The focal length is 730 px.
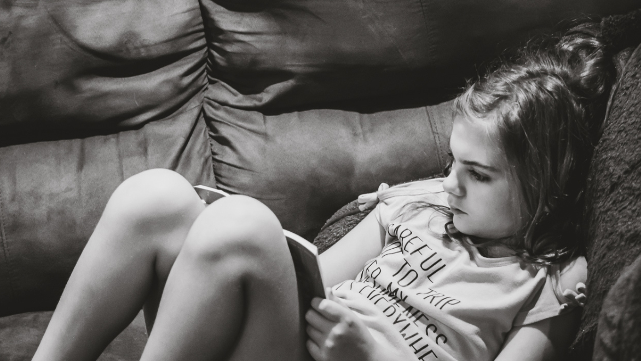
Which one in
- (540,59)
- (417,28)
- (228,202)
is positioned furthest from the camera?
(417,28)

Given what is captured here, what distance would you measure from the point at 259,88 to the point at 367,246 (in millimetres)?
430

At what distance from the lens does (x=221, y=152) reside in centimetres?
149

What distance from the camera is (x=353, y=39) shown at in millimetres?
1416

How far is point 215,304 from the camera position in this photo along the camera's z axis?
0.94 meters

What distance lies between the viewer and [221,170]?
1.48 meters

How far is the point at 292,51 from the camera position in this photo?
1431mm

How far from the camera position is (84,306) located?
40.8 inches

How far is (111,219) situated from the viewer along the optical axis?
105 cm

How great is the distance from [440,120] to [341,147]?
8.3 inches

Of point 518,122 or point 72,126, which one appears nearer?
point 518,122

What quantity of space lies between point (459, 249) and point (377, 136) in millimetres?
383

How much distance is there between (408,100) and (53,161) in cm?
73

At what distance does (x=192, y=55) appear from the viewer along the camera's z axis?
1.50m

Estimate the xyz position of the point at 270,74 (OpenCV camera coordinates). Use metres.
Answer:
(-0.10, -0.21, 1.46)

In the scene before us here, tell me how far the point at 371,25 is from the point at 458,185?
1.43ft

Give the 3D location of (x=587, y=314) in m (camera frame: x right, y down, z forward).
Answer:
(0.37, 0.19, 1.02)

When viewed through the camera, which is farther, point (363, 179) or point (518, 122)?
point (363, 179)

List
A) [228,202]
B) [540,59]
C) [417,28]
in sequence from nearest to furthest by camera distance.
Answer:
[228,202] → [540,59] → [417,28]

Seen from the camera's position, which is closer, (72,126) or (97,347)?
(97,347)

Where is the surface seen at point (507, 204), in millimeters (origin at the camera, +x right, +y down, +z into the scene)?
(283, 36, 1108)

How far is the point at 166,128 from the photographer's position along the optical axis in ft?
4.89

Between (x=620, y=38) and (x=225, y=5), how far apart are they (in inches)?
29.1
